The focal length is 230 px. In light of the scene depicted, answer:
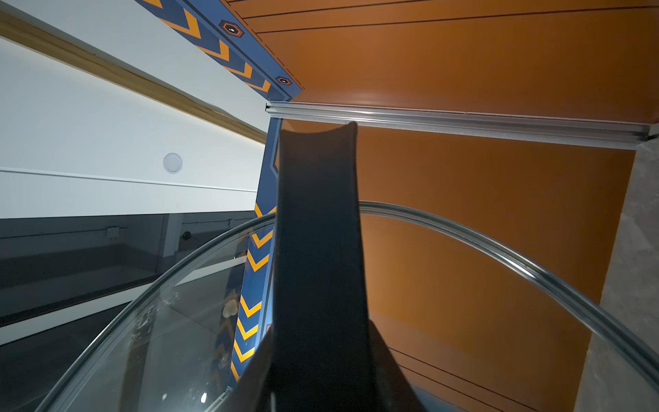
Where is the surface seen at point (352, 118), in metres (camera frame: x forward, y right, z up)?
(0.715, 0.094, 0.241)

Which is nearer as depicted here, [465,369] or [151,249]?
[465,369]

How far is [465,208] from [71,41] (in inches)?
69.59

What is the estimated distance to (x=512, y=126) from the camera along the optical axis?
566mm

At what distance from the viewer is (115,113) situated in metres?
1.276

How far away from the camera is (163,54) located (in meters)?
1.388

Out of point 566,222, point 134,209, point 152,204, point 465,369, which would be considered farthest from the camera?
point 152,204

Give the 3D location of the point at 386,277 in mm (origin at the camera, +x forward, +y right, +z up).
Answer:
(690, 191, -212)

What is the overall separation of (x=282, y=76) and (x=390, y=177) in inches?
15.67

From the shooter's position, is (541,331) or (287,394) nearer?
(287,394)

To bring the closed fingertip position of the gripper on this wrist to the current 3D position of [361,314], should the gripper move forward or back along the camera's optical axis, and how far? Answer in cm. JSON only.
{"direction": "back", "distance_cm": 2.4}

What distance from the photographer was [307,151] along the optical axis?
9.4 cm

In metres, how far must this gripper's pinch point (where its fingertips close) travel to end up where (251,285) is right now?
0.847

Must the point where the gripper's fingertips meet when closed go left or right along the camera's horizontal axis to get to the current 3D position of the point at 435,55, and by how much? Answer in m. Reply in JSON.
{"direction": "right", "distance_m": 0.198}

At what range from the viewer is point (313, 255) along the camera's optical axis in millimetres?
79

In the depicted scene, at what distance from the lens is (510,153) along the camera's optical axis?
1.915 feet

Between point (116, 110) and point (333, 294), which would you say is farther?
point (116, 110)

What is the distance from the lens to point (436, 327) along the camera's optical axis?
0.641 m

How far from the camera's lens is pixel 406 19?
339 mm

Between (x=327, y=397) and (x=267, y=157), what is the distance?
824mm

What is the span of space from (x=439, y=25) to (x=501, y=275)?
1.850 feet

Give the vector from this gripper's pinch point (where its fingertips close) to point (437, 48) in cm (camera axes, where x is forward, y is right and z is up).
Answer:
(28.8, 19.1, 28.9)

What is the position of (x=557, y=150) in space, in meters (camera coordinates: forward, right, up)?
(0.550, 0.563, 0.113)

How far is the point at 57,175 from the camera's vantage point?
113.6cm

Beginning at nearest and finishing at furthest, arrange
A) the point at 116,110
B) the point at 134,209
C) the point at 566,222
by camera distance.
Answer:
the point at 566,222 < the point at 116,110 < the point at 134,209

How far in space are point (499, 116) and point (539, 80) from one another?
6.34 inches

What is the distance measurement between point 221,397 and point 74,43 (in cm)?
218.7
